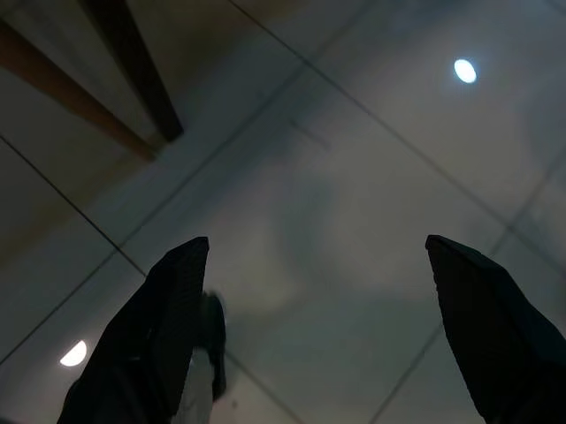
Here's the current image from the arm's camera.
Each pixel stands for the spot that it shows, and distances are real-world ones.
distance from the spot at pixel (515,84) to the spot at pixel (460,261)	976 mm.
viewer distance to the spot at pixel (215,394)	620 mm.
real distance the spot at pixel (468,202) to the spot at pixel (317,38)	527 mm.
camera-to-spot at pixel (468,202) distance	758 mm.
